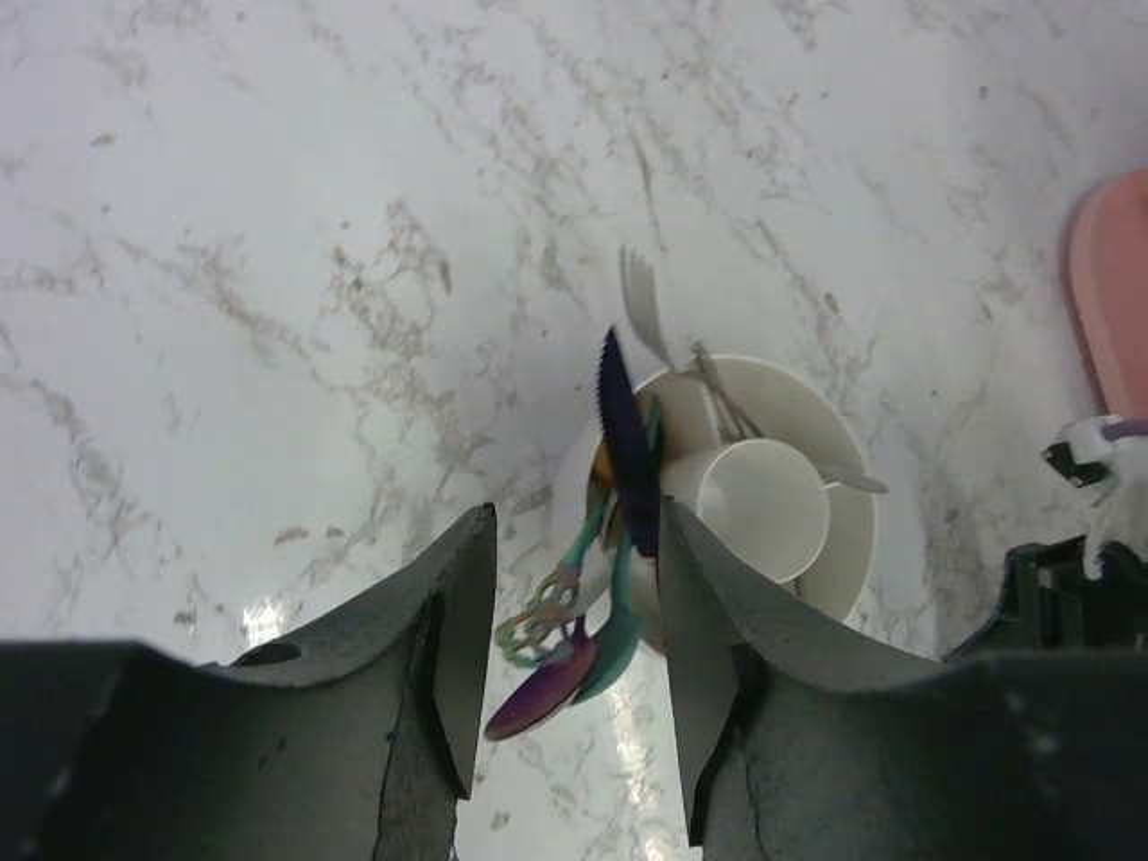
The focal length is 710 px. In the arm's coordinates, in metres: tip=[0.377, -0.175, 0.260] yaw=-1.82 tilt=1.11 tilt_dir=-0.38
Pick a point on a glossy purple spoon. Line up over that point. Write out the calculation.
Glossy purple spoon: at (551, 686)
Where the gripper would land: (467, 561)
Error right in the image ≈ 0.016 m
Error up in the image ≈ -0.046 m
Image right, in the arm's axes = (cos(yaw), sin(yaw)) = (cos(-1.82), sin(-1.82)) = (-0.247, -0.969)
Image up, in the arm's axes = (-sin(yaw), cos(yaw)) = (0.969, -0.247)
Move = error right · image right + error up · image up = 0.016 · (-0.247, -0.969) + (-0.046) · (0.969, -0.247) = (-0.049, -0.004) m
Goal = tip + move = (0.377, -0.175) + (-0.049, -0.004) = (0.328, -0.179) m
Length of the move = √((-0.049)² + (-0.004)²) = 0.049 m
Lined up before moving (within 0.02 m)? 0.049 ≥ 0.02, so no
